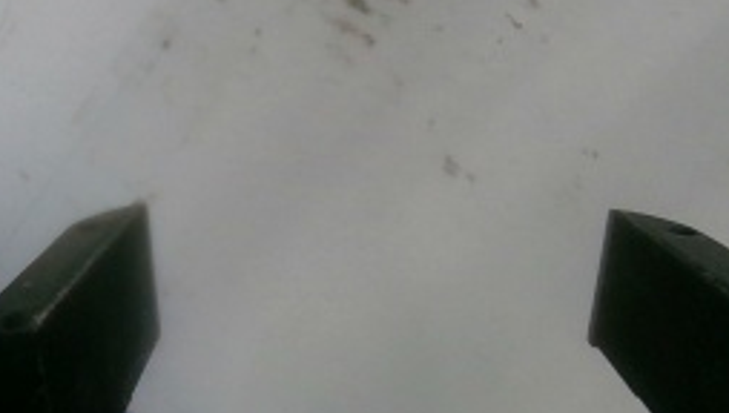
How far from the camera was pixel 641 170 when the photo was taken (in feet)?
0.901

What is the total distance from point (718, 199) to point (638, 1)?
0.090 meters

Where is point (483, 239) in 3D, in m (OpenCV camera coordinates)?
(0.052, 0.015, 0.280)

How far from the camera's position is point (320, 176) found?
0.277 metres

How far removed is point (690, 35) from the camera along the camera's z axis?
266 millimetres

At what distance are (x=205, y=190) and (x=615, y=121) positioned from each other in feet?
0.591

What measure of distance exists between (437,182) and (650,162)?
0.292 feet

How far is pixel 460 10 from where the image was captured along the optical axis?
266mm

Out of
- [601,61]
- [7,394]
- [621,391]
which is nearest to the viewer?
[7,394]

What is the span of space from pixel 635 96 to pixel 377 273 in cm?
13.2

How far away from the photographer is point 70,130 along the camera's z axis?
0.906 ft

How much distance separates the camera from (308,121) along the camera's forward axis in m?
0.274

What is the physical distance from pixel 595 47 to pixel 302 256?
0.153 meters

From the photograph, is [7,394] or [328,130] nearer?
[7,394]

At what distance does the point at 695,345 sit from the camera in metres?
0.084

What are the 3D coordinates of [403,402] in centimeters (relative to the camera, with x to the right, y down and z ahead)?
(1.8, 9.2, 29.2)

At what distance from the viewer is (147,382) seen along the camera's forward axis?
0.961 feet

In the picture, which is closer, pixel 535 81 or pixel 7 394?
pixel 7 394

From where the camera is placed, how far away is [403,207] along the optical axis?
27.8cm

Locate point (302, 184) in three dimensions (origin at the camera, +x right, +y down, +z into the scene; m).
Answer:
(-0.028, -0.009, 0.278)

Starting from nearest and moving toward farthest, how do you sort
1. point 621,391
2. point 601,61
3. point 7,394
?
point 7,394, point 601,61, point 621,391

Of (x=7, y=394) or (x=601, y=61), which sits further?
(x=601, y=61)

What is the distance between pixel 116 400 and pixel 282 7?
21.4 cm
